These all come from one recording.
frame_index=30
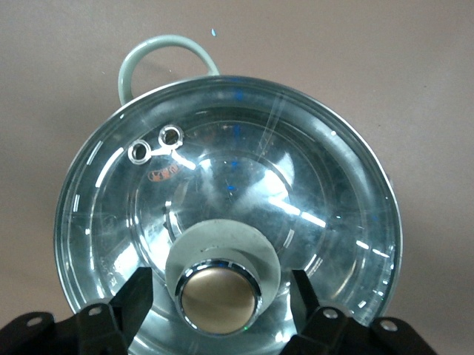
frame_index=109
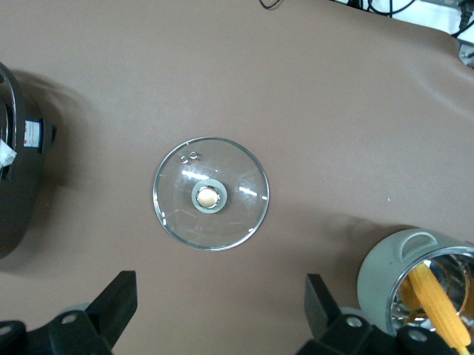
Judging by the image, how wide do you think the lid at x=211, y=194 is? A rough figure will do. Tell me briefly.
Around 242 millimeters, I'd say.

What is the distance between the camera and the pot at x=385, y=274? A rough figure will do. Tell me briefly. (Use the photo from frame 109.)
522 millimeters, roughly.

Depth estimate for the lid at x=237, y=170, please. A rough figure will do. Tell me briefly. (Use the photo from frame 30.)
Around 243 millimeters.

